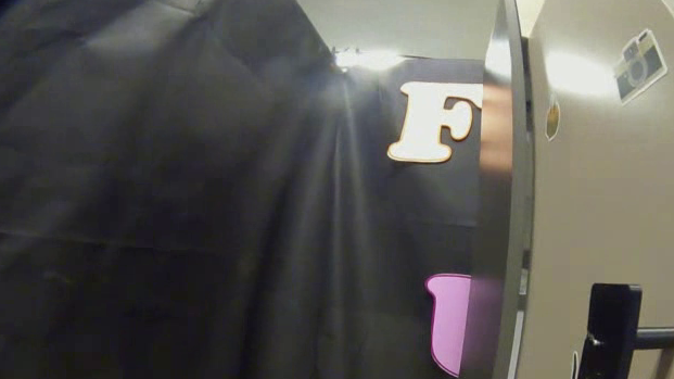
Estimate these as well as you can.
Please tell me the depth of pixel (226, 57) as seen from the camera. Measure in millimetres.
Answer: Estimated at 566 mm.
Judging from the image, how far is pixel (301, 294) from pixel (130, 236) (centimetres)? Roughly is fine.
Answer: ~54 cm
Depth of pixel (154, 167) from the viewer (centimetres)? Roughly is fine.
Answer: It's 44 cm away.
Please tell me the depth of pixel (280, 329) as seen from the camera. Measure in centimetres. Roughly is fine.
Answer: Somewhere near 77 cm.
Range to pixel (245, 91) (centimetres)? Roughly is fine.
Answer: About 64 cm.
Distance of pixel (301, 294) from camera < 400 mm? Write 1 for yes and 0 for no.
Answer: 0
